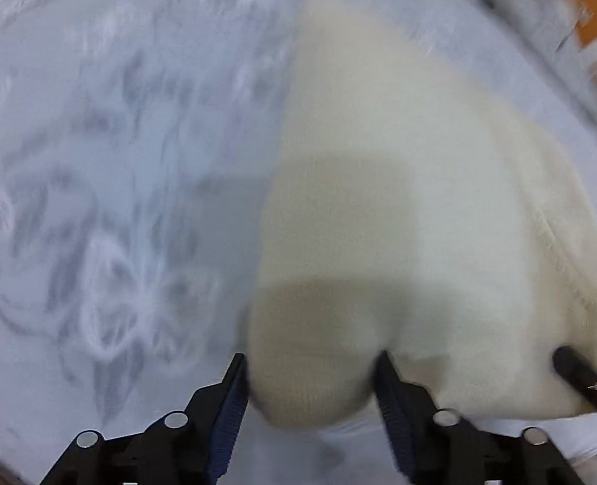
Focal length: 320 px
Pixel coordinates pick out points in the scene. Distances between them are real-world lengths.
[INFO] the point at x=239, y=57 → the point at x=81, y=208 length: 14.7 cm
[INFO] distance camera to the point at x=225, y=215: 15.5 cm
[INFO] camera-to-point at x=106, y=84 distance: 15.4 cm
